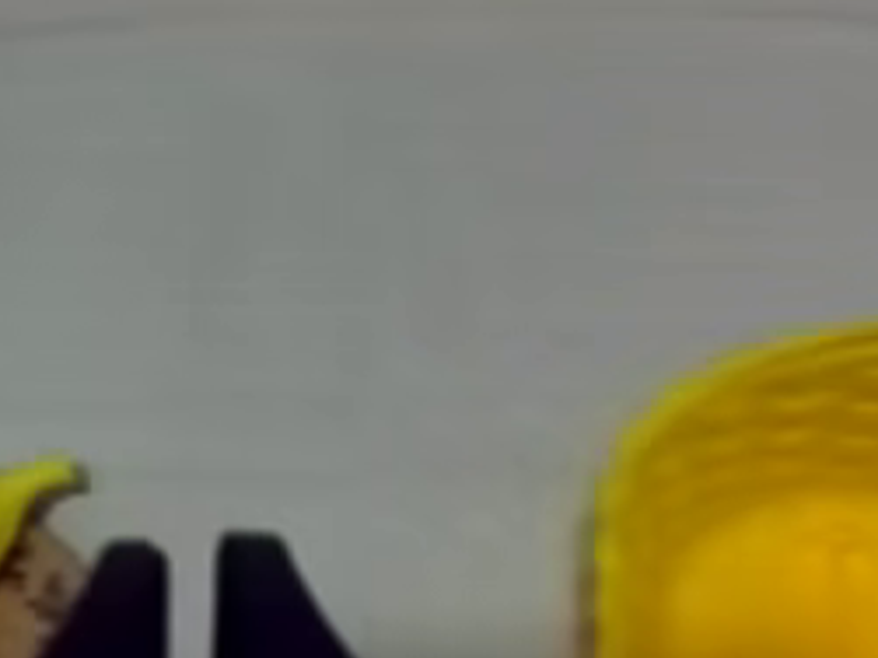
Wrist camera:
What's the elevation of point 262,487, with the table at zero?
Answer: Its height is 0.0 cm.
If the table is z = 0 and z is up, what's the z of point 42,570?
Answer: It's 1.5 cm up.
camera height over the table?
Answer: It's 43.0 cm up.
